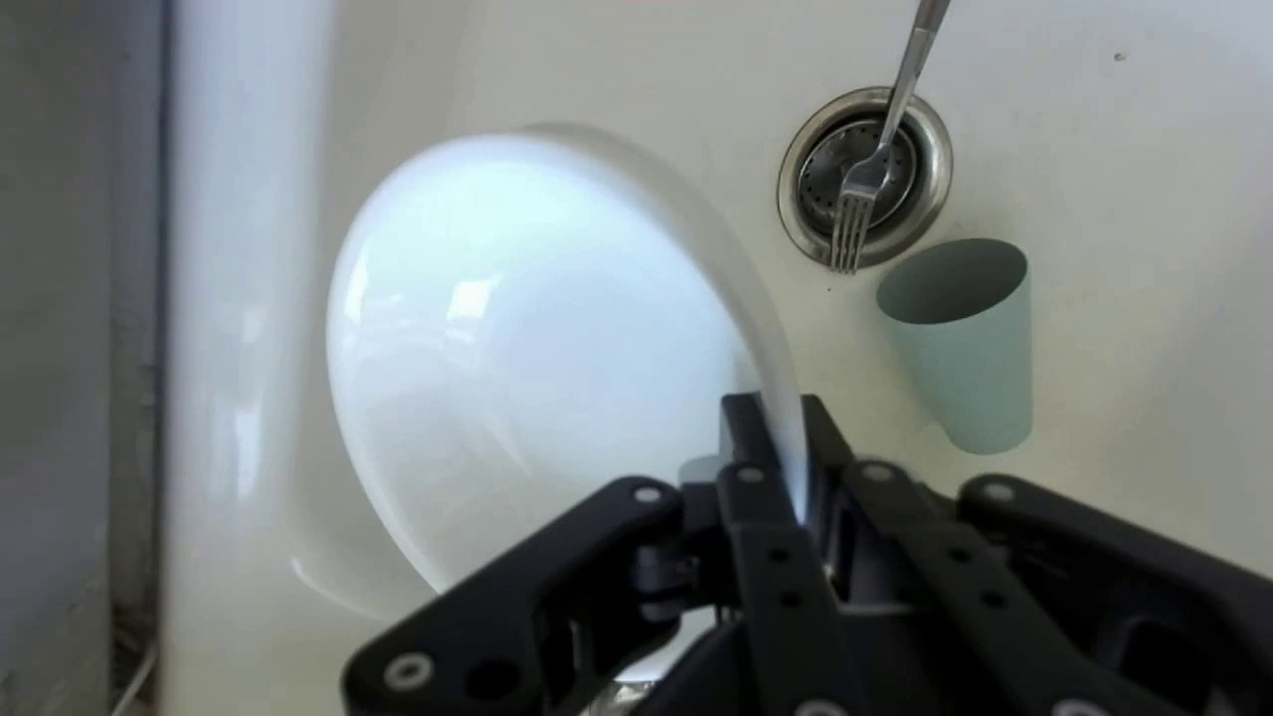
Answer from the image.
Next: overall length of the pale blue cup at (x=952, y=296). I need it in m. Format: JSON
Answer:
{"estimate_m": 0.135}
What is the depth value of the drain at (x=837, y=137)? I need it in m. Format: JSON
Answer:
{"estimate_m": 0.434}
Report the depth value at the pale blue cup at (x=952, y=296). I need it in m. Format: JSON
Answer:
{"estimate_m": 0.438}
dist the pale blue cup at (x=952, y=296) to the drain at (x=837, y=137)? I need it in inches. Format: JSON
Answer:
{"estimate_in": 4.6}
